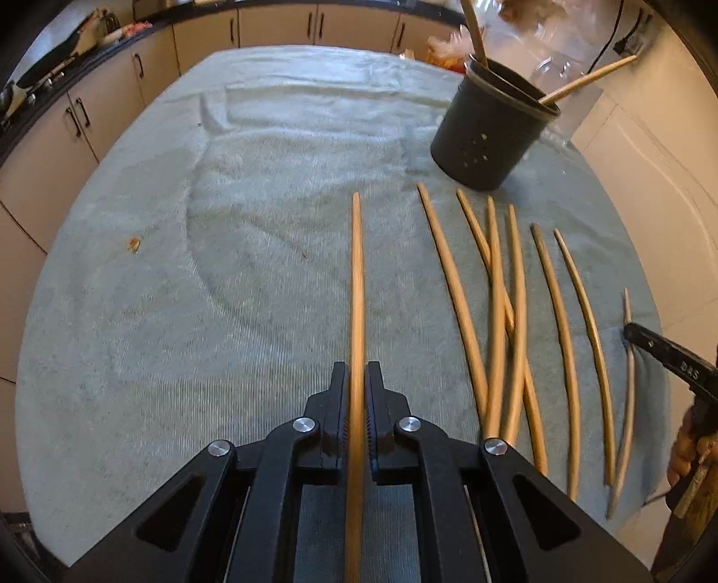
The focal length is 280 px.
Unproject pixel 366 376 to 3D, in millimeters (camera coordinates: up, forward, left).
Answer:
(-33, 116, -4)

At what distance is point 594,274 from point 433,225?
7.59 inches

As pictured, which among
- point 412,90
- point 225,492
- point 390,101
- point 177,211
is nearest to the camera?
point 225,492

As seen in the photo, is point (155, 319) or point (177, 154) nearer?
point (155, 319)

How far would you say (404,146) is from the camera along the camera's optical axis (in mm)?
215

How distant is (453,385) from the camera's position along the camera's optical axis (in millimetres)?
138

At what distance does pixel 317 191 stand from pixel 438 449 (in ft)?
0.544

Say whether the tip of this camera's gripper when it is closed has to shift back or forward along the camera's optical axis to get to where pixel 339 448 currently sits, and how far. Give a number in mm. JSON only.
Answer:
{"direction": "back", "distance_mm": 61}

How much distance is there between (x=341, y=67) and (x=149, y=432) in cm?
44.3

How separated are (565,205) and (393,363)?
28.3cm

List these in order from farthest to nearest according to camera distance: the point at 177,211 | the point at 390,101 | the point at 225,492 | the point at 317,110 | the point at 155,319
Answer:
the point at 390,101, the point at 317,110, the point at 177,211, the point at 155,319, the point at 225,492

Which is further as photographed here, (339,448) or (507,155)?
(507,155)

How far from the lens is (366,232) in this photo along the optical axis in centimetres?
16.8

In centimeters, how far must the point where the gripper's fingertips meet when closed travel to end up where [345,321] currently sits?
2.7

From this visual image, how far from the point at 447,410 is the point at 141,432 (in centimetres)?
16.3

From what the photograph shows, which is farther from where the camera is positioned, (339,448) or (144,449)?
(144,449)

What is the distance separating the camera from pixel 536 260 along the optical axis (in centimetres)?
18.9

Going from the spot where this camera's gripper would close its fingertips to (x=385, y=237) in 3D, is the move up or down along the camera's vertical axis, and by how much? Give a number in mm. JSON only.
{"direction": "up", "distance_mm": 73}

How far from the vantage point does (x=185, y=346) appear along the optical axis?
0.398 feet

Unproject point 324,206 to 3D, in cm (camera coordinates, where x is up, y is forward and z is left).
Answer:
(6.0, 17.1, 2.1)

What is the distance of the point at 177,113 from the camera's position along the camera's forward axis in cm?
20.1

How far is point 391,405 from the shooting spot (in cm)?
9.0

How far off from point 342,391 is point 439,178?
0.186 metres

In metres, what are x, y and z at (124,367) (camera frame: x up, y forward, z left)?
(-0.038, 0.108, 0.128)

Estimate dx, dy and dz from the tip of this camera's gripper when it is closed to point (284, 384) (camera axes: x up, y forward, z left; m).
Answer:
(-0.006, -0.006, 0.035)

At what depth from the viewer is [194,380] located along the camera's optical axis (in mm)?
116

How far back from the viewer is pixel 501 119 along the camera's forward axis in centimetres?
14.3
